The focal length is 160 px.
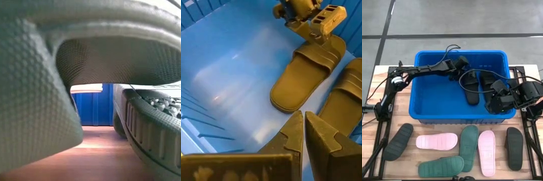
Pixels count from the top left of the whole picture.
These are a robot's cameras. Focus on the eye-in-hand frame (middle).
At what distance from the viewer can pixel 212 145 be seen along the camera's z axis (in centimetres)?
20.8

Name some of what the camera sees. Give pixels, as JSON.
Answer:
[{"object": "strap", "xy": [322, 50]}]

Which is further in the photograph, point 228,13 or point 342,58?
point 228,13

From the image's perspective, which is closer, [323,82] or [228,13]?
[323,82]

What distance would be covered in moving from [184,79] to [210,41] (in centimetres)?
12.3

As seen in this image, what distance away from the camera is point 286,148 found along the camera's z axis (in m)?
0.061

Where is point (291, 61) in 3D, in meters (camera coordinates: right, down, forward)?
(0.053, -0.076, 0.419)

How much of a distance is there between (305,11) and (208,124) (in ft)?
0.851

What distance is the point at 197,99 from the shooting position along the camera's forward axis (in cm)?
41.0

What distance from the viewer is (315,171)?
81mm

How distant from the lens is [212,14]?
50.1 cm

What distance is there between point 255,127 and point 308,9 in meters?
0.273

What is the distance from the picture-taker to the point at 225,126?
0.390 m

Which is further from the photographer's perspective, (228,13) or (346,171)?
(228,13)

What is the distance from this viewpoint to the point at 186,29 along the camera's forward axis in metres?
0.482

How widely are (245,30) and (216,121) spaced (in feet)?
0.877

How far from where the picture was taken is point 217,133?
0.939 ft

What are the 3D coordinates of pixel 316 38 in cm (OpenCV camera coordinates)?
(8.4, -9.6, 29.6)
